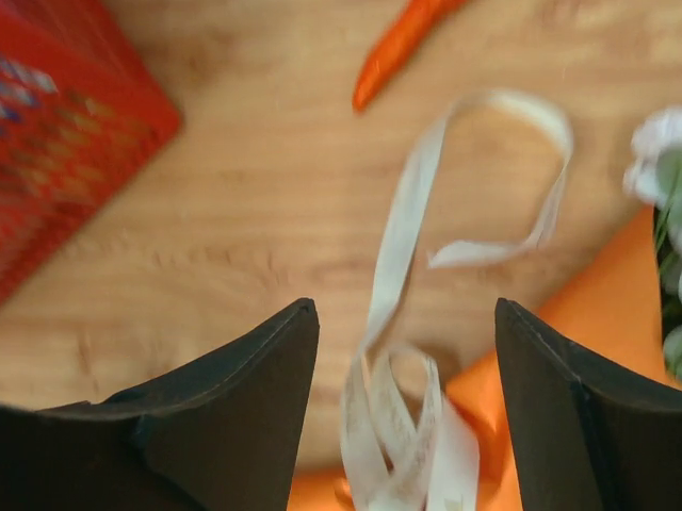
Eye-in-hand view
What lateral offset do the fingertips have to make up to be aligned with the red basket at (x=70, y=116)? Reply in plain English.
Around 8.9 inches left.
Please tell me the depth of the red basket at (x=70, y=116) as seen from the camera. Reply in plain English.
Around 12.3 inches.
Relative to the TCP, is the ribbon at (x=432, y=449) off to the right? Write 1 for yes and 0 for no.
1
